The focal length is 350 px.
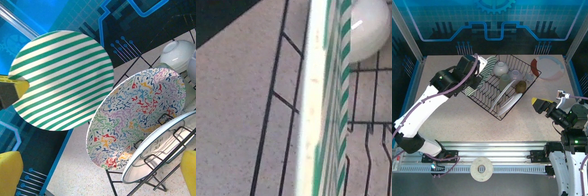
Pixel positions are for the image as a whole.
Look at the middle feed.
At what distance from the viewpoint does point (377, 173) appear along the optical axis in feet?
1.421

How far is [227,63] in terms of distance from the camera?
0.598m

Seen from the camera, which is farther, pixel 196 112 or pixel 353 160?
pixel 196 112

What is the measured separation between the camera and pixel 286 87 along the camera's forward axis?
1.756ft

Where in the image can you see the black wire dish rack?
(365, 184)

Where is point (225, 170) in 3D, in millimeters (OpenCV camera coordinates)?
(-100, 107, 508)

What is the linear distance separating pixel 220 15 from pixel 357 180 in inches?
14.42

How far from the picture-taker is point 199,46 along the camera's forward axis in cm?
63.6

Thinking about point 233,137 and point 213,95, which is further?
point 213,95

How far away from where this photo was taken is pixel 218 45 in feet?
2.042

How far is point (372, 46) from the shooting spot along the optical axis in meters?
0.469

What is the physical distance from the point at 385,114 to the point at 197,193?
293 millimetres

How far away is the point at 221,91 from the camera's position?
57.6 cm

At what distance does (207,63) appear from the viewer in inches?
24.15

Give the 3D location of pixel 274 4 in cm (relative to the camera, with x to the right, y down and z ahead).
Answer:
(-3.3, -15.9, 61.8)

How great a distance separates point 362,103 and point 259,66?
0.185 m

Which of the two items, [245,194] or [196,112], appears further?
[196,112]

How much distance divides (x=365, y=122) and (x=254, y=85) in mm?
193

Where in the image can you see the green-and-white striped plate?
(320, 94)
